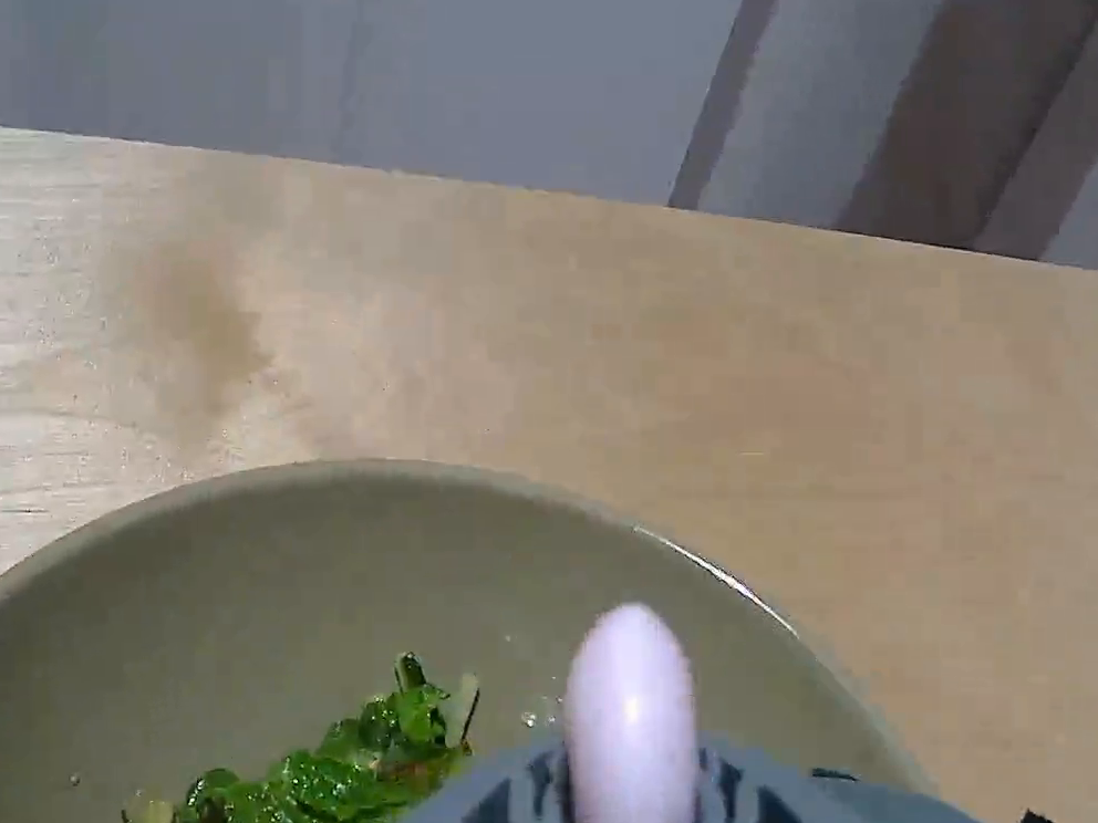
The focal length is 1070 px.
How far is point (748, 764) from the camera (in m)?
0.112
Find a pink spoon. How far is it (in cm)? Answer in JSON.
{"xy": [630, 802], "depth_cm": 10.5}
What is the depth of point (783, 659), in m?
0.263
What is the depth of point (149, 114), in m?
1.686
